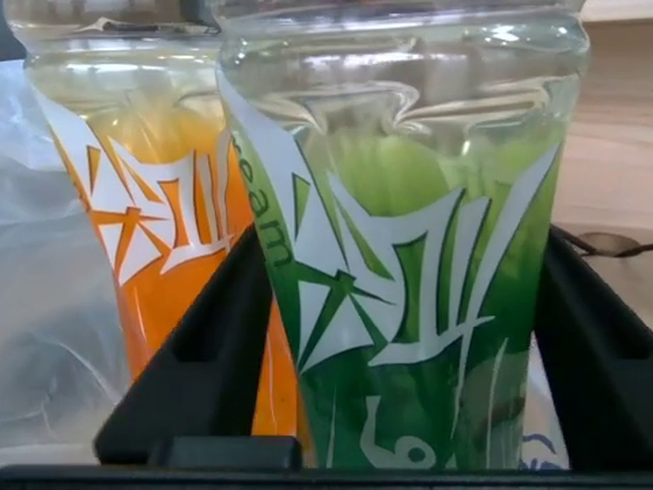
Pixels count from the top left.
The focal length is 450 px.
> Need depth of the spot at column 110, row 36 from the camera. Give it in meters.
Roughly 0.108 meters.
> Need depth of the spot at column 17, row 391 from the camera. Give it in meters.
Roughly 0.208 meters.
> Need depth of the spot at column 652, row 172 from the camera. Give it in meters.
Roughly 0.326 meters.
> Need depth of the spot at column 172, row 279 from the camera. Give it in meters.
Roughly 0.132 meters.
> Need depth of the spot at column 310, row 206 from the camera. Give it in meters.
Roughly 0.076 meters.
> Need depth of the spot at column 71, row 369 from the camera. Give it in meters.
Roughly 0.217 meters.
